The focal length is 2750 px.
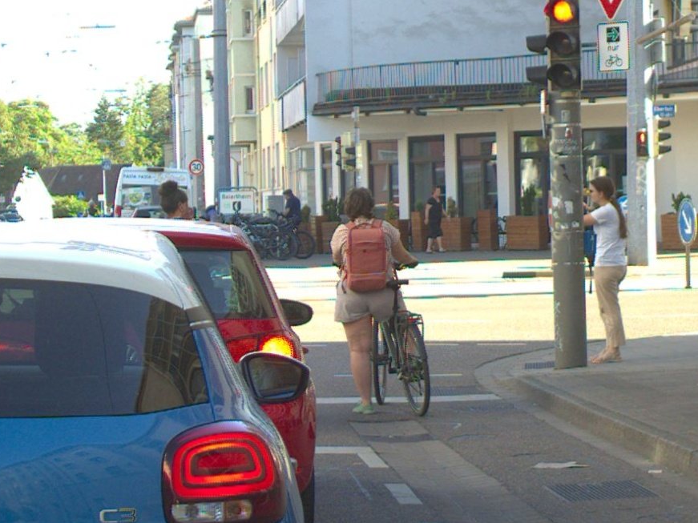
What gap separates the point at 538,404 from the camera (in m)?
21.1

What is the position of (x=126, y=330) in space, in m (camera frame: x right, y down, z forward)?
(-0.47, 0.15, 5.83)

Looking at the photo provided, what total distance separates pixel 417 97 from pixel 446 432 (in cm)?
5065

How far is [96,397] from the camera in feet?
18.6

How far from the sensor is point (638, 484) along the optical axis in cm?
1501

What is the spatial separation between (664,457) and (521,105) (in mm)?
54296

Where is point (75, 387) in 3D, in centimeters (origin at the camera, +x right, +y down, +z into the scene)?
(-56, 26, 565)

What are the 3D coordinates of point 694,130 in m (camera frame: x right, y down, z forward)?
(8.50, -3.19, 67.66)

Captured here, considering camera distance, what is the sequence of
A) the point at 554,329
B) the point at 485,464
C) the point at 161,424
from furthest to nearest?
the point at 554,329 → the point at 485,464 → the point at 161,424

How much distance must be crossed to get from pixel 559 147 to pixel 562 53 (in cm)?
499

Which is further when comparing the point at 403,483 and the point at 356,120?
the point at 356,120

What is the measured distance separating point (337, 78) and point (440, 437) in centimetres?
5563

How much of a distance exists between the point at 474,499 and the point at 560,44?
6003cm

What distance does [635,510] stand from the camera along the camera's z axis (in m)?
13.7

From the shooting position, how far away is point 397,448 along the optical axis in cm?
1790

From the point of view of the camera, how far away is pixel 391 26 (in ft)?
242

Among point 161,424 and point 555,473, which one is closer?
point 161,424

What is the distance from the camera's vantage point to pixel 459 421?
19.8 meters

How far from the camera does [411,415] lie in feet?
66.6

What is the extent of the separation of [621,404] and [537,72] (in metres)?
55.7

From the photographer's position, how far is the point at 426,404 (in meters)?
21.0

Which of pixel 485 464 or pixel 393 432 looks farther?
pixel 393 432

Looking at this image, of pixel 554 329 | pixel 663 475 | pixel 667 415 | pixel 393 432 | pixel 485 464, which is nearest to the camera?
pixel 663 475
